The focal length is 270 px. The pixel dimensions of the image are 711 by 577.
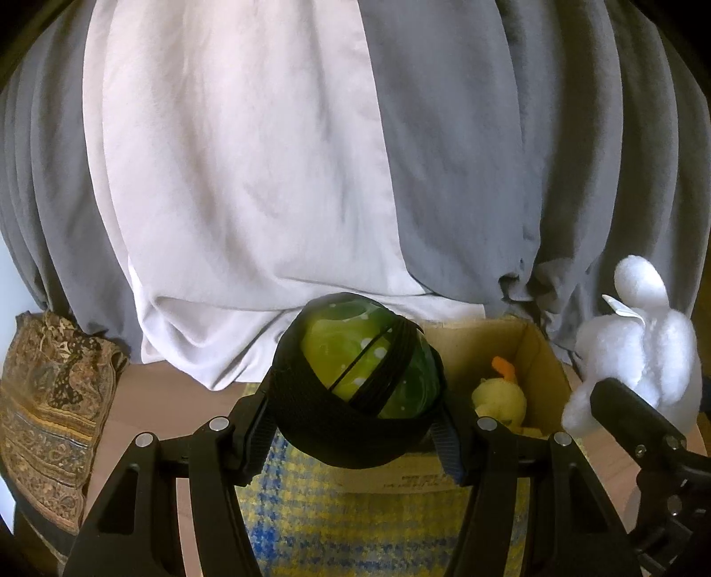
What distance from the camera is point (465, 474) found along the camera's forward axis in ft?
0.20

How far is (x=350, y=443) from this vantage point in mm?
71

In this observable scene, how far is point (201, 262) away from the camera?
28.4 cm

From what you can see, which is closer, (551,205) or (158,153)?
(158,153)

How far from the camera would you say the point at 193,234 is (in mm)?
264

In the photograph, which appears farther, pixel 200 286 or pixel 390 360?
pixel 200 286

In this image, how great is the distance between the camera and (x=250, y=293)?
1.188 ft

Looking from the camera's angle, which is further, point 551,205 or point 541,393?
point 551,205

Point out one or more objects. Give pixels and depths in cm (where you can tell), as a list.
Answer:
- wooden table [147,400]: 38.1 cm
- brown patterned fabric [53,400]
- white plush toy [636,351]
- cardboard box [533,351]: 27.0 cm
- yellow plush duck [500,400]: 26.0 cm

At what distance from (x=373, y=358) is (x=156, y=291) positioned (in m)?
0.32

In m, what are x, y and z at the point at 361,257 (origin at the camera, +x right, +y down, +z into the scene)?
(0.013, -0.064, 0.393)

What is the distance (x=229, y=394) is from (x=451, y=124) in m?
0.50

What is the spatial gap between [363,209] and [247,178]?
0.550 feet

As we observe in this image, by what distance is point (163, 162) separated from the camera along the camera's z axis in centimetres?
20.9

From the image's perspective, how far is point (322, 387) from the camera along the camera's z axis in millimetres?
71

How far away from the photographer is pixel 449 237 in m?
0.37

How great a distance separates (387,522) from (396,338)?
11.54 inches

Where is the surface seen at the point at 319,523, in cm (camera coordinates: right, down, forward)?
(-3.8, 25.9, 24.1)
